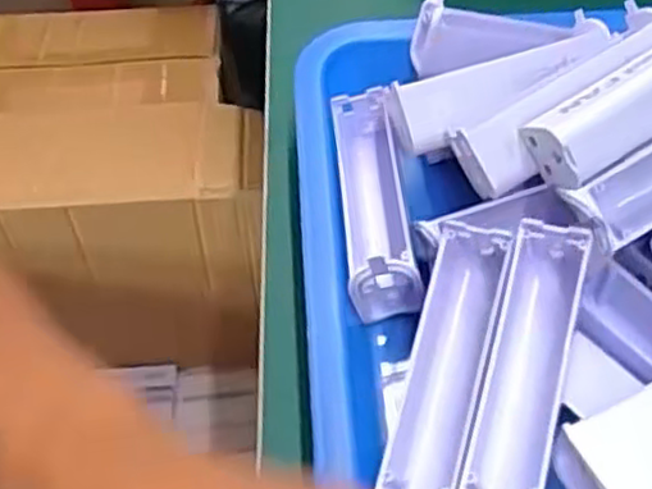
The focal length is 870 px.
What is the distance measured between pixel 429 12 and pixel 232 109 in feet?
1.833

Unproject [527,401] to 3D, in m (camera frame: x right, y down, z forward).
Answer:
(0.074, 0.056, 0.325)

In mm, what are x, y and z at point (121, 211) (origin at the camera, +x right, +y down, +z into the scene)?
(-192, -34, 823)

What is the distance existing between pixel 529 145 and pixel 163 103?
26.06 inches

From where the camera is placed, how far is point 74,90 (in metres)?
0.968

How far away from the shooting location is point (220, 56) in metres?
0.996

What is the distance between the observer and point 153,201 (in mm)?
806

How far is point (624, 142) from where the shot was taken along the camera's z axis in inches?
12.39

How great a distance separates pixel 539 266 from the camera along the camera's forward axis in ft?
1.064

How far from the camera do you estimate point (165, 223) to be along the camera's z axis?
83.5cm

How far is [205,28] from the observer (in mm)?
1020

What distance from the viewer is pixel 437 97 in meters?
0.363

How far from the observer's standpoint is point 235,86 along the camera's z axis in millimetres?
966

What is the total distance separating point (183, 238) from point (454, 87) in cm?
52.7

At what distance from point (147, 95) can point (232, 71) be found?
10.0 centimetres

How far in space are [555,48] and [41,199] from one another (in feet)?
1.882

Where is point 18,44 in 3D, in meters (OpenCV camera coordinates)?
(-0.360, -0.237, 1.002)

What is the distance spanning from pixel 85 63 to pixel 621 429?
855 millimetres
